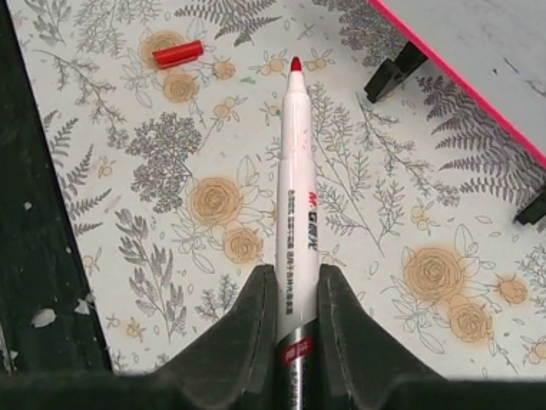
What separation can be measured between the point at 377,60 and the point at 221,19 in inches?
5.52

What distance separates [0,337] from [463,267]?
33.6 centimetres

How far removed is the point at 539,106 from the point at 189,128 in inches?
10.28

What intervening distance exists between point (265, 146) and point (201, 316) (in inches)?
5.47

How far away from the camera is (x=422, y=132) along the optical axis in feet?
1.437

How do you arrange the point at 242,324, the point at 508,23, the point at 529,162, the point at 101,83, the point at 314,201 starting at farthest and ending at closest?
the point at 101,83 → the point at 529,162 → the point at 508,23 → the point at 314,201 → the point at 242,324

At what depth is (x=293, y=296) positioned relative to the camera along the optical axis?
0.404ft

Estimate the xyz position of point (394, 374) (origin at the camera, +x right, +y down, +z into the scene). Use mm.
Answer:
(18, 25, 81)

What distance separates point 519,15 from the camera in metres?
0.340

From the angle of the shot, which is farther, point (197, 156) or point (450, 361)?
point (197, 156)

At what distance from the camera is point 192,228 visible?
0.427 meters

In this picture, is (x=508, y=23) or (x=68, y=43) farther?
(x=68, y=43)

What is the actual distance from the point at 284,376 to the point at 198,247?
0.317 m

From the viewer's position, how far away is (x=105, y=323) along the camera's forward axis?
1.340 ft

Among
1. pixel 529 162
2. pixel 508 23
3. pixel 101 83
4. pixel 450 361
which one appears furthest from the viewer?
pixel 101 83

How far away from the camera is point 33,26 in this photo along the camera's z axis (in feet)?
1.656

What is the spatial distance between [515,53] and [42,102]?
0.368 meters

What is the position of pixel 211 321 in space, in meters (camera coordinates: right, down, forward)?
(-0.043, 0.083, 0.402)

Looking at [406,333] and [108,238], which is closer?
[406,333]

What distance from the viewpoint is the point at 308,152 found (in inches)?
5.59

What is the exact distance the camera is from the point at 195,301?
408mm

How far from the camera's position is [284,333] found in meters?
0.118

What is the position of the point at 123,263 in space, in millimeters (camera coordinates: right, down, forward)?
(-110, 43, 423)
